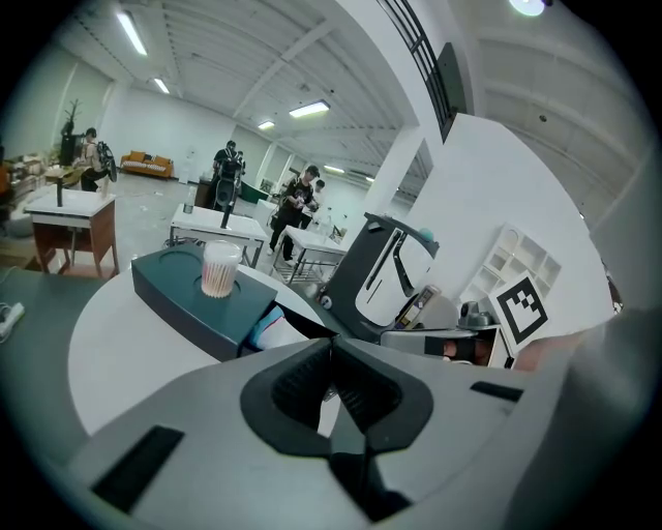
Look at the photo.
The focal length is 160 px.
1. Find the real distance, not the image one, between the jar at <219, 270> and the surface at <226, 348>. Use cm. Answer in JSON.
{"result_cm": 11.3}
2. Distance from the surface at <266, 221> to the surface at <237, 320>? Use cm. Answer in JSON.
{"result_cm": 381.2}
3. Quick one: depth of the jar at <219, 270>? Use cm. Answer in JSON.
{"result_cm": 20.7}
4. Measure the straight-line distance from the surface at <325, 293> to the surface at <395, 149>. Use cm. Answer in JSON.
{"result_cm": 201.0}
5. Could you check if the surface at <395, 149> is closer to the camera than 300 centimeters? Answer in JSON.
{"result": true}
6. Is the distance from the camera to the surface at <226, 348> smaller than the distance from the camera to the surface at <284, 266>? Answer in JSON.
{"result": true}
